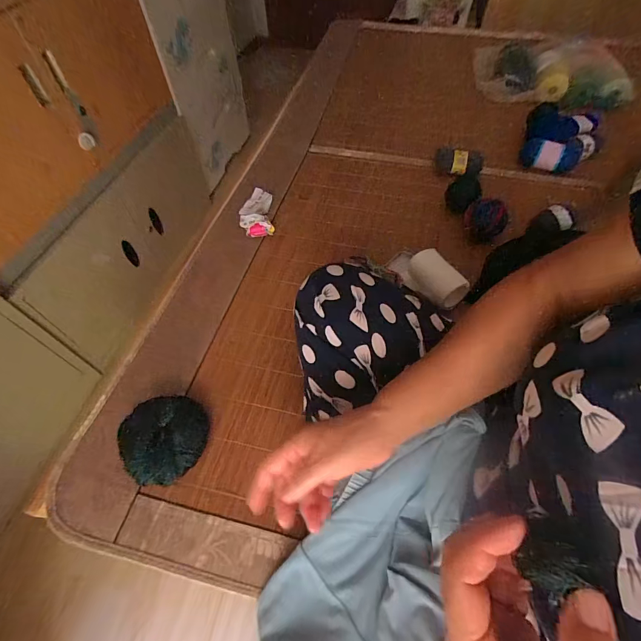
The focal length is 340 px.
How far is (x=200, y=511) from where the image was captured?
43.1cm

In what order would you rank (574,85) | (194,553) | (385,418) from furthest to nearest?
1. (574,85)
2. (194,553)
3. (385,418)

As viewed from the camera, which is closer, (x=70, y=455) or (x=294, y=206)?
(x=70, y=455)

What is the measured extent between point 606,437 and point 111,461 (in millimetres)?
528

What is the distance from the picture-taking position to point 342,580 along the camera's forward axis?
1.139 ft

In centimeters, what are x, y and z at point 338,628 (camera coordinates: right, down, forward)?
(1.8, 29.4, 32.9)

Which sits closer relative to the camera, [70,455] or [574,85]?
[70,455]

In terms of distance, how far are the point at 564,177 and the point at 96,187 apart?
1.238 metres

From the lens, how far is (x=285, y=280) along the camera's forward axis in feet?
2.092

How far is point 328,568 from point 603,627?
265 mm

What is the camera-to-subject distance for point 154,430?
465mm

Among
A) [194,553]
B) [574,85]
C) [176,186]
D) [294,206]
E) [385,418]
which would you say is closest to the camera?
[385,418]

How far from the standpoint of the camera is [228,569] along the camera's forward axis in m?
0.401

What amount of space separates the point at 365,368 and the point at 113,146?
3.440 ft

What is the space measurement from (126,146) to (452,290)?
103.0 centimetres

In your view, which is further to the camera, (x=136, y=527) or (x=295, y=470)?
(x=136, y=527)

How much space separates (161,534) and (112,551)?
0.057 meters

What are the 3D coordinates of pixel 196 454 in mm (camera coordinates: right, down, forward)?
(-167, 180, 463)

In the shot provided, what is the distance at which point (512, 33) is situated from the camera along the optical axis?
0.850 meters

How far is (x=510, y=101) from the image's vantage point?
97.6 cm

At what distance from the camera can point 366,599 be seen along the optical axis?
0.337 m

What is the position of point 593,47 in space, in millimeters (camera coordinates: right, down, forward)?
(729, -729, 920)

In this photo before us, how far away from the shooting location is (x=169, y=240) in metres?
1.221
